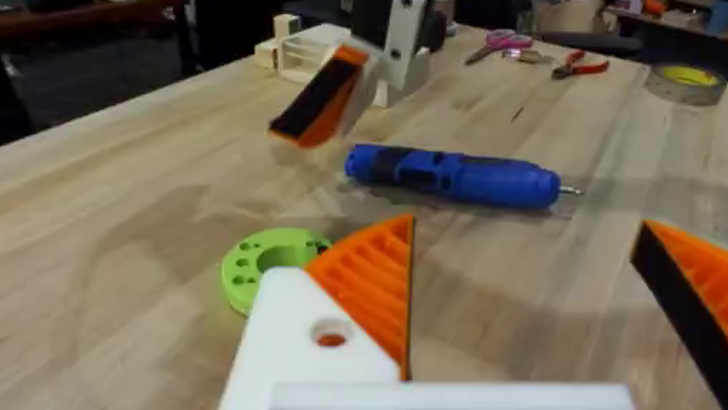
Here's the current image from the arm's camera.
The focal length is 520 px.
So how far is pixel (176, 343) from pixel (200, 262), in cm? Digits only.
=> 8
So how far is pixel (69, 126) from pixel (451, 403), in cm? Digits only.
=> 62
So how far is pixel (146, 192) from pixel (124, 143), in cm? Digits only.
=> 11
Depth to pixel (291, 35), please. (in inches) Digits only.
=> 31
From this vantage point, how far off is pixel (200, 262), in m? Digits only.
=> 0.42
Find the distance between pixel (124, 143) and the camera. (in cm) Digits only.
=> 58
